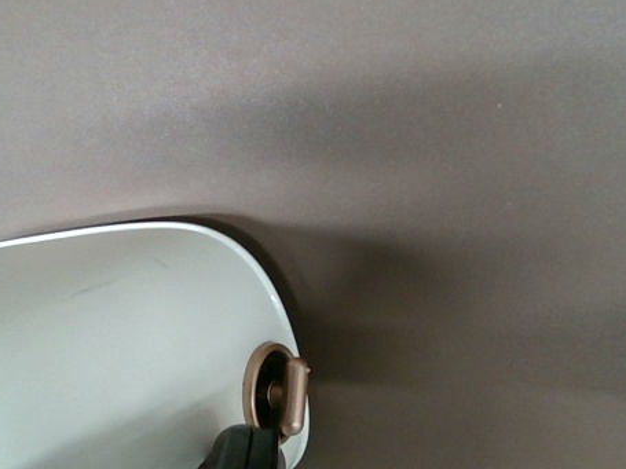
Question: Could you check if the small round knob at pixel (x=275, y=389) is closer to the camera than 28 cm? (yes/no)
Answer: Yes.

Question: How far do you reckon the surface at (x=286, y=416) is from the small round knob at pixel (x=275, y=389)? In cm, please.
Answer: Around 1.1 cm.

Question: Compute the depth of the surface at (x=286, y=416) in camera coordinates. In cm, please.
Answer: Around 19.4 cm.

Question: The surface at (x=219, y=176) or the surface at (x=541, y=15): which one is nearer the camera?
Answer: The surface at (x=541, y=15).

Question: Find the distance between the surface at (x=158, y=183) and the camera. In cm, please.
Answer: Around 24.6 cm.

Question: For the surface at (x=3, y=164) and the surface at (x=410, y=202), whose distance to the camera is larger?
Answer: The surface at (x=3, y=164).

